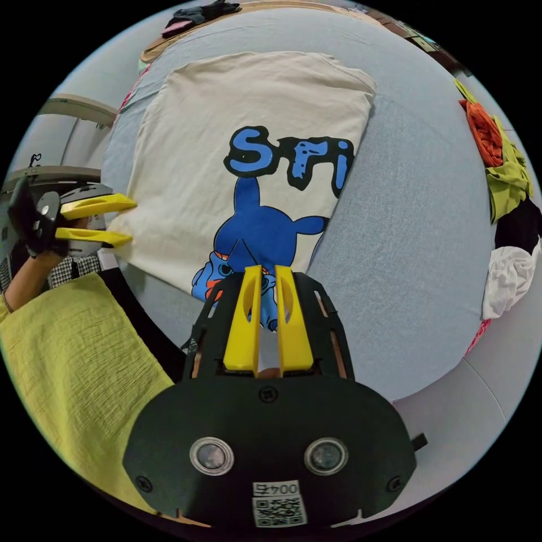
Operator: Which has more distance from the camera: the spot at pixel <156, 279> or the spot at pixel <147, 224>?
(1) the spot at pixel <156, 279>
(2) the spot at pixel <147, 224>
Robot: (1)
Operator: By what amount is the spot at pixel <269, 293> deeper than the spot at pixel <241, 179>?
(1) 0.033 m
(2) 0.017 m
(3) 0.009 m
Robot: (1)
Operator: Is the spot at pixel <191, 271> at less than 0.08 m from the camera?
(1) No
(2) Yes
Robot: (1)
